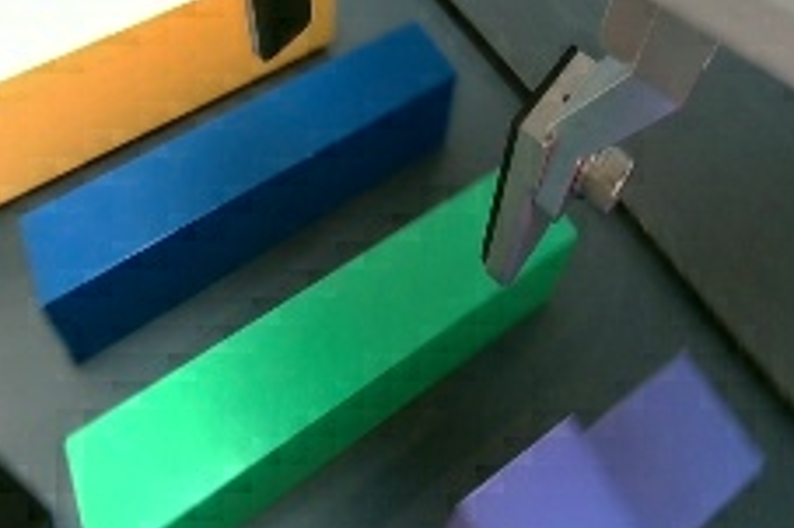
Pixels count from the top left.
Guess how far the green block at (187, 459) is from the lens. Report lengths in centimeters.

17.9

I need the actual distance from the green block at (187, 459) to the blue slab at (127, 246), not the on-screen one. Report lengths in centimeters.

7.3

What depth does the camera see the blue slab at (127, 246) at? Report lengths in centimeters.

21.6

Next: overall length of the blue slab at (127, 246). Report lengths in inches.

7.7

